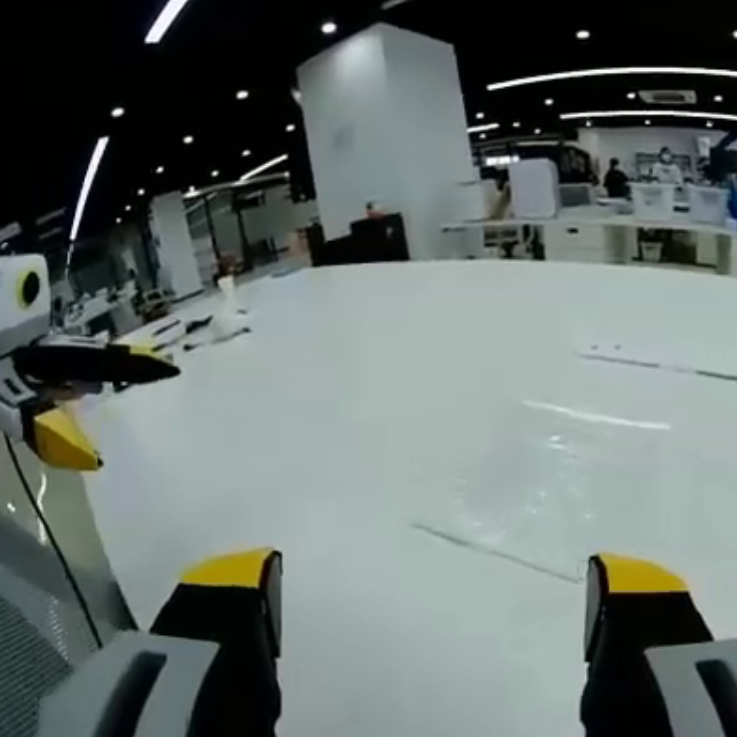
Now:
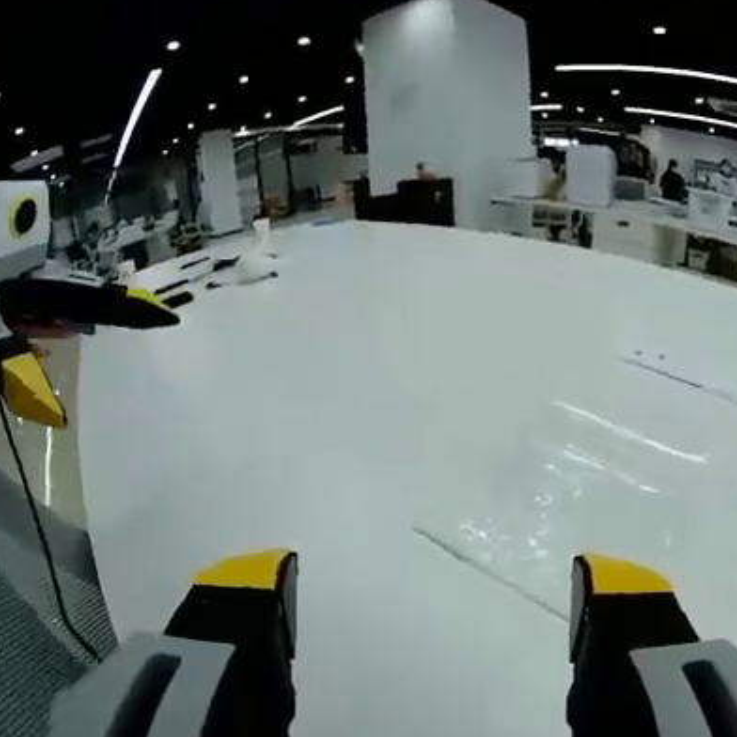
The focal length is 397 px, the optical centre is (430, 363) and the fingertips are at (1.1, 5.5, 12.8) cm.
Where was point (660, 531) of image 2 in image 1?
[637, 495]
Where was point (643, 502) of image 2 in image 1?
[617, 474]
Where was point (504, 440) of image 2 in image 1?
[482, 441]
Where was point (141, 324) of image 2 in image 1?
[147, 378]
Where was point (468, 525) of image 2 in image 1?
[462, 516]
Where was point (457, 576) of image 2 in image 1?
[454, 558]
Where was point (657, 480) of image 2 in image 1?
[628, 454]
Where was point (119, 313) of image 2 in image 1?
[125, 369]
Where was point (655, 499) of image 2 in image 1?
[628, 469]
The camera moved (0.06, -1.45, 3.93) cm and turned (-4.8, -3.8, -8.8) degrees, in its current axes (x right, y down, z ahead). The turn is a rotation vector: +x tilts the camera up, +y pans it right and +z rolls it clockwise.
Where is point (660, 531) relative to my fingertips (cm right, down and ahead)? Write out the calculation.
Same point in image 1: (637, 495)
Lens distortion: too large to triangulate
Depth ≈ 23.8 cm
Right of the camera ≈ 17.0 cm
Down from the camera ≈ 12.3 cm
Offset = (right, down, depth) - fingertips = (17.0, 12.3, 23.8) - (1.1, 5.5, 12.8) = (15.9, 6.8, 11.0) cm
Would the fingertips close on that exact spot? no
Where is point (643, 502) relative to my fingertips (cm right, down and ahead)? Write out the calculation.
Same point in image 1: (617, 474)
Lens distortion: too large to triangulate
Depth ≈ 26.5 cm
Right of the camera ≈ 16.7 cm
Down from the camera ≈ 10.9 cm
Offset = (right, down, depth) - fingertips = (16.7, 10.9, 26.5) - (1.1, 5.5, 12.8) = (15.6, 5.4, 13.7) cm
Would the fingertips close on that exact spot? no
